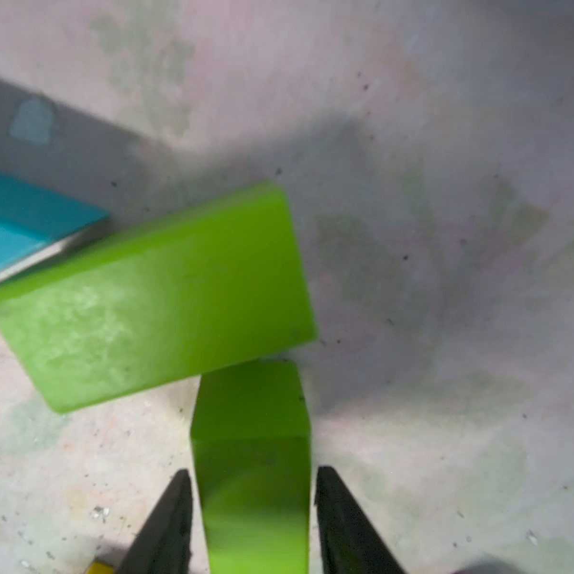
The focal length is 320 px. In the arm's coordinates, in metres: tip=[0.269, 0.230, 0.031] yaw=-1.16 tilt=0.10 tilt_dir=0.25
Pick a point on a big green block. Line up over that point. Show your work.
Big green block: at (151, 298)
Going straight down, the gripper lands at: (246, 477)
Gap right in the picture ≈ -0.018 m
Gap up in the picture ≈ 0.058 m
Picture right, in the arm's axes = (cos(yaw), sin(yaw)) = (cos(-1.16), sin(-1.16)) = (0.399, -0.917)
Picture up, in the arm's axes = (-sin(yaw), cos(yaw)) = (0.917, 0.399)
Move = gap right × picture right + gap up × picture up = -0.018 × (0.399, -0.917) + 0.058 × (0.917, 0.399) = (0.046, 0.040) m
New position = tip + move = (0.269, 0.230) + (0.046, 0.040) = (0.315, 0.270) m
Length of the move = √(0.046² + 0.040²) = 0.061 m
Lined up before moving (within 0.02 m)? 0.061 ≥ 0.02, so no
